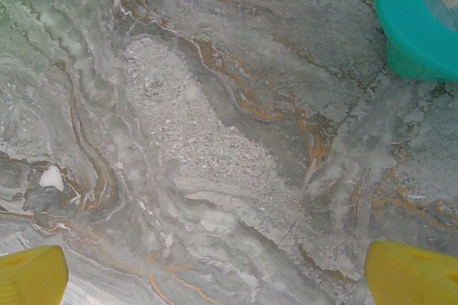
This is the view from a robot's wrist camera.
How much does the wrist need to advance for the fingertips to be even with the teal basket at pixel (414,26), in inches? Something like 1.4 in.
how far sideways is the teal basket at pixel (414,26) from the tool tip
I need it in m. Something like 0.064 m right.
